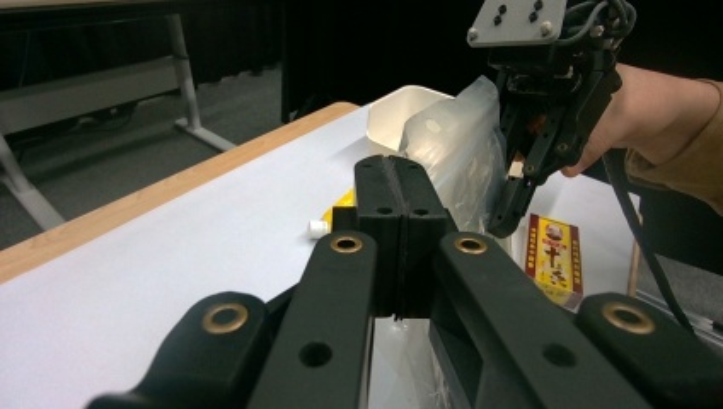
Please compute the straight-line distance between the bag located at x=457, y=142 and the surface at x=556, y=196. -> Roughly 46.7 cm.
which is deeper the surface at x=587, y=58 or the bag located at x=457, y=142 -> The surface at x=587, y=58 is more distant.
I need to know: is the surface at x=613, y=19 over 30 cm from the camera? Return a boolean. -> false
